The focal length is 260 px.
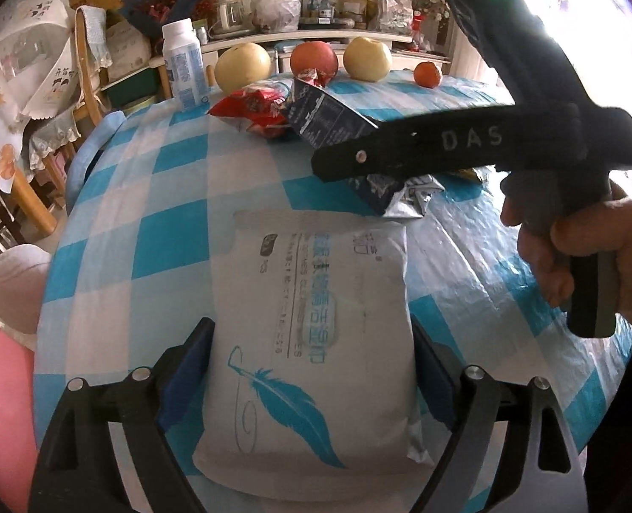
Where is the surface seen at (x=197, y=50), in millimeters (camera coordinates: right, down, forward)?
(-151, -265, 230)

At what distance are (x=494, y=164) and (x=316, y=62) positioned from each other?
13.55 inches

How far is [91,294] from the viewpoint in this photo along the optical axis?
12.4 cm

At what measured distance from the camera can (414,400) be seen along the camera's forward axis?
0.09 meters

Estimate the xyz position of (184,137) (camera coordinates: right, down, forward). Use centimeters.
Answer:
(-14.3, -13.0, 23.6)

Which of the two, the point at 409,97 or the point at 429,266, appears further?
the point at 409,97

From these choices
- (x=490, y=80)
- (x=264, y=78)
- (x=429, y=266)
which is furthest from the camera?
(x=490, y=80)

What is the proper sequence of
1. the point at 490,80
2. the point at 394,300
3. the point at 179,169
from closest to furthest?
the point at 394,300, the point at 179,169, the point at 490,80

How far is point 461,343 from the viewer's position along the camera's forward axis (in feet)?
0.38

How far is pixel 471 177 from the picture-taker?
0.608ft

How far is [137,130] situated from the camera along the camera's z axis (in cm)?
26.7

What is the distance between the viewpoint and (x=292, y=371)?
9.6 cm

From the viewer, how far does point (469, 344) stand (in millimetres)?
114

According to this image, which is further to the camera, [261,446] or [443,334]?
[443,334]

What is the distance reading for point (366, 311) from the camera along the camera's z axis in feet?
0.36

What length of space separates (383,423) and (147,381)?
8.3cm

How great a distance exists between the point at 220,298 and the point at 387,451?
4.17 inches

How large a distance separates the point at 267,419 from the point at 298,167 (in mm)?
173

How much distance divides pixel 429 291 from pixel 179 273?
0.14 metres

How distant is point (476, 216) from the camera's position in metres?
0.17

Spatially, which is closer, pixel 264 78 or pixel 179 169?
pixel 179 169

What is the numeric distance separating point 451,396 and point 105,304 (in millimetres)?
182

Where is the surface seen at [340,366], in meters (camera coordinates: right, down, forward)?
(0.010, 0.043, 0.096)
